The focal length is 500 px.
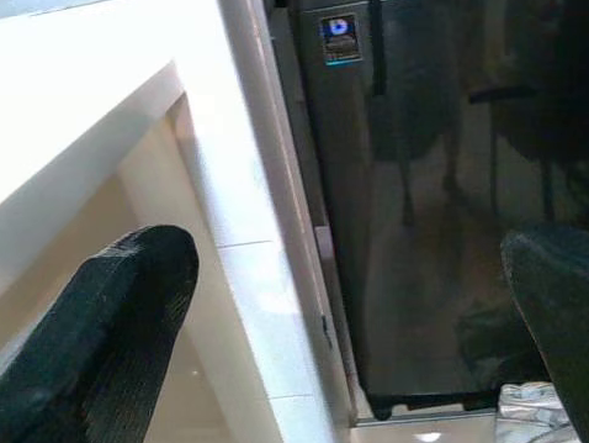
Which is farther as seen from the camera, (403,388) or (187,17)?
(403,388)

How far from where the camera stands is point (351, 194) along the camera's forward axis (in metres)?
0.766

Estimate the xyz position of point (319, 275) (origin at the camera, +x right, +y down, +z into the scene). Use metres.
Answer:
(0.039, 0.085, 0.791)

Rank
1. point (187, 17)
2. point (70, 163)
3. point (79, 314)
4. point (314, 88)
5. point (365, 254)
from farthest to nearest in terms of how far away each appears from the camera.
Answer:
point (365, 254)
point (314, 88)
point (187, 17)
point (70, 163)
point (79, 314)

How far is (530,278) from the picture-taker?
0.090m

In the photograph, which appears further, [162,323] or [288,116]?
[288,116]

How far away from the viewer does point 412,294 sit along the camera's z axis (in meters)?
0.865

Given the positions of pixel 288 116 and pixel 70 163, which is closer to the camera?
pixel 70 163

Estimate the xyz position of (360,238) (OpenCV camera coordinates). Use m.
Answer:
(0.106, 0.028, 0.811)

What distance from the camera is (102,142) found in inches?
14.08

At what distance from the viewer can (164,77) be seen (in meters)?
0.473

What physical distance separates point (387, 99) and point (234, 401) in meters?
0.447

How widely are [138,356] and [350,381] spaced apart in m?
0.958

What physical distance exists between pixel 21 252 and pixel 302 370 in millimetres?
520

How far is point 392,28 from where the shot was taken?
61.9 cm

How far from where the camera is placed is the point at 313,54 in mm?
652

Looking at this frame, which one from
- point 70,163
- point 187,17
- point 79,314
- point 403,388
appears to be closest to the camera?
point 79,314

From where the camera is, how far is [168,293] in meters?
0.089

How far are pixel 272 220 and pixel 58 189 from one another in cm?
31.0

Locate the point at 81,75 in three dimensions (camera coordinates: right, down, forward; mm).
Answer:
(-212, -145, 502)

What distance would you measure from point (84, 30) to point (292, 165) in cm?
29.4

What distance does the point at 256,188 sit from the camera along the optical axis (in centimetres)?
56.5

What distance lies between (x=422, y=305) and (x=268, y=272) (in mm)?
366
